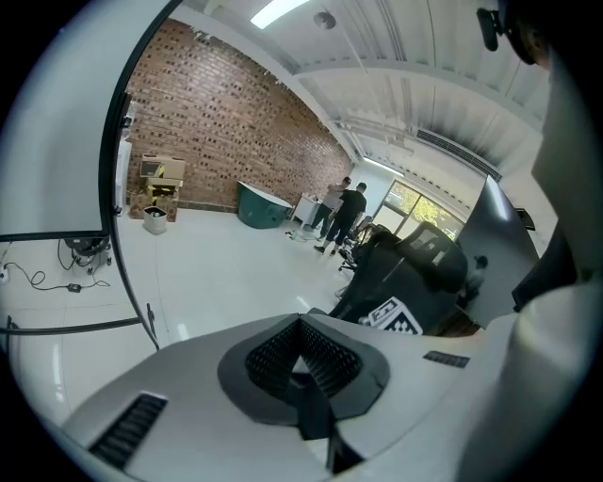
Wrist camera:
> how far apart the surface at column 259, row 294 and the surface at column 274, row 134
No need to be exact.
2.6 metres
> how far apart the surface at column 309, row 361 and the surface at column 305, row 123
No need to be exact.
3.4 metres
> how far apart the surface at column 241, row 334 and the surface at column 233, row 149
No need to be exact.
2.5 metres
> Camera distance of the surface at column 233, row 149? No need to be exact.
1.9 metres
